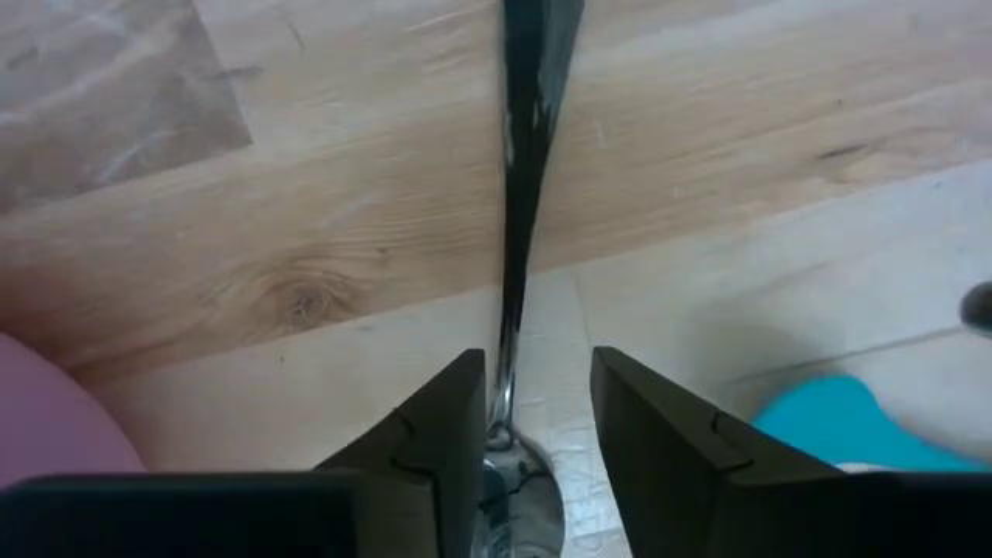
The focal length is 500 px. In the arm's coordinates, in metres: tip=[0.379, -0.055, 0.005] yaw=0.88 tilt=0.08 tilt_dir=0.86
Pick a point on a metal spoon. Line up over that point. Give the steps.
Metal spoon: at (521, 506)
Spot straight below the gripper: (535, 338)
Error right in the picture ≈ -0.005 m
Error up in the picture ≈ -0.046 m
Picture right, in the arm's axes = (cos(yaw), sin(yaw)) = (cos(0.88), sin(0.88)) = (0.637, 0.771)
Picture up, in the arm's axes = (-sin(yaw), cos(yaw)) = (-0.771, 0.637)
Move = error right · picture right + error up · picture up = -0.005 · (0.637, 0.771) + (-0.046) · (-0.771, 0.637) = (0.032, -0.033) m
New position = tip + move = (0.379, -0.055) + (0.032, -0.033) = (0.411, -0.088) m
Distance to move = √(0.032² + (-0.033)²) = 0.046 m
Lined up to begin with (within 0.02 m)? 0.046 ≥ 0.02, so no
